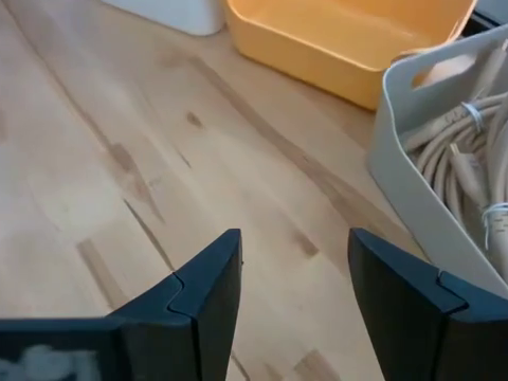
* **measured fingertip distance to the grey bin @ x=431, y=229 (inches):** 5.3
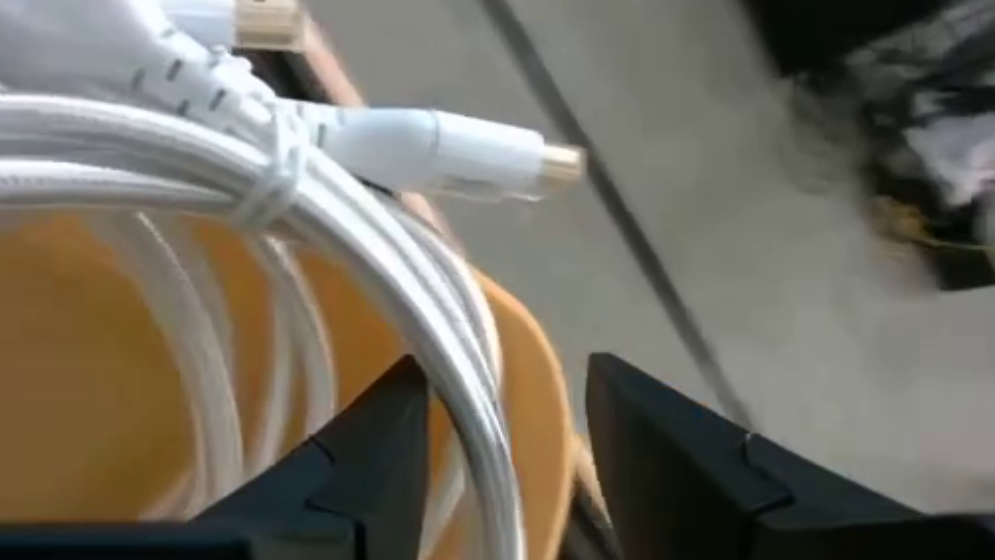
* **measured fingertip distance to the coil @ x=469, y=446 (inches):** 0.6
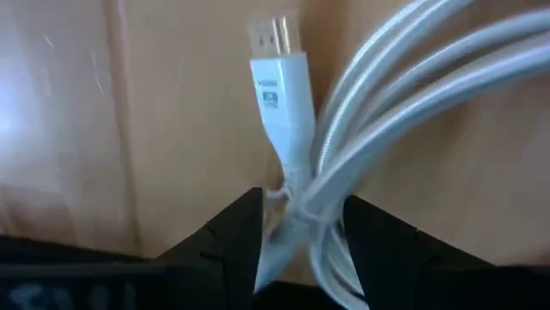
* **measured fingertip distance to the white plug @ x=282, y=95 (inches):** 1.9
